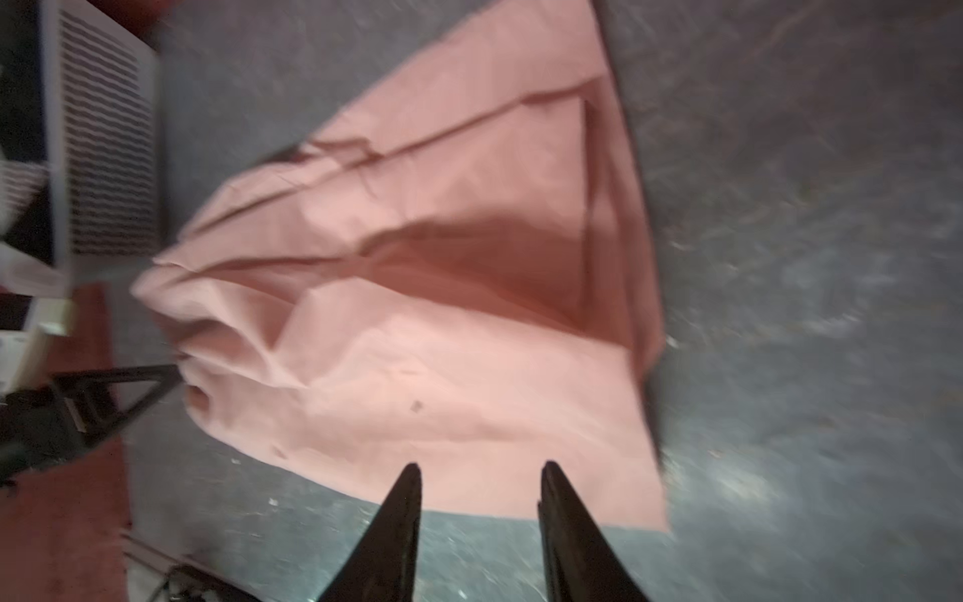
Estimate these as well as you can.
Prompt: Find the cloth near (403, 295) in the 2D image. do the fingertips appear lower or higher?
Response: lower

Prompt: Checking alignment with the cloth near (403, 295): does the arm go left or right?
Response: left

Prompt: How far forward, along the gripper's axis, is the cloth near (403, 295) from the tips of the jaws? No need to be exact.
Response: ~0.11 m

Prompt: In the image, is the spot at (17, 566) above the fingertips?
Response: no

